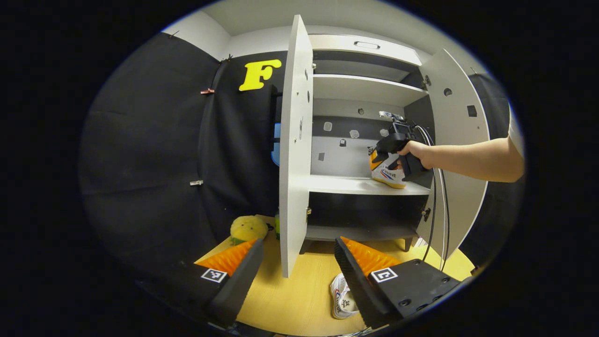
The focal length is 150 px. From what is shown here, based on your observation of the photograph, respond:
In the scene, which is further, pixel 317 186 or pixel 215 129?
pixel 215 129

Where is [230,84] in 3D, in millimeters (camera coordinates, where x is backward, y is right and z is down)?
(-836, -497, -695)

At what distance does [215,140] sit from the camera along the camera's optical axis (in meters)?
0.882

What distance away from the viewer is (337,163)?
2.344 ft

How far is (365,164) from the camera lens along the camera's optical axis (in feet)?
2.257

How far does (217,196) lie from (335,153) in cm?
84.1

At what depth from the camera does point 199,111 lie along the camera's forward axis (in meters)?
0.774

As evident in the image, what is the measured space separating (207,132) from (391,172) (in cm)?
107.6

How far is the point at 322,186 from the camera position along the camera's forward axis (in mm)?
481

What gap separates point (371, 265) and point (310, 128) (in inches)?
15.31

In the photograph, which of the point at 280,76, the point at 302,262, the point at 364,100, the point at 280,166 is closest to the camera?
the point at 280,166

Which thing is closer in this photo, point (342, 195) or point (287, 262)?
point (287, 262)

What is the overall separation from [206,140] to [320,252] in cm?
99.5

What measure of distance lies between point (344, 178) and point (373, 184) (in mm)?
148

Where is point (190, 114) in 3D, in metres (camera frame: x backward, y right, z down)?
(-0.703, -0.691, -0.394)

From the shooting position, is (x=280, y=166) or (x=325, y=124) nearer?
(x=280, y=166)

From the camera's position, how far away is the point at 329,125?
69.8 cm

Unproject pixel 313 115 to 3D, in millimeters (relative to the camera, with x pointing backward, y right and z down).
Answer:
(-706, 74, -306)

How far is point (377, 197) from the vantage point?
67.1 cm

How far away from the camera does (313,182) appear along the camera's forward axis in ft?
1.739

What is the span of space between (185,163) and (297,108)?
843mm

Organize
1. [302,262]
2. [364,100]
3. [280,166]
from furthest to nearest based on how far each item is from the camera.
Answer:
[364,100]
[302,262]
[280,166]

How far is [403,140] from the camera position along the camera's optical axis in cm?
29.3
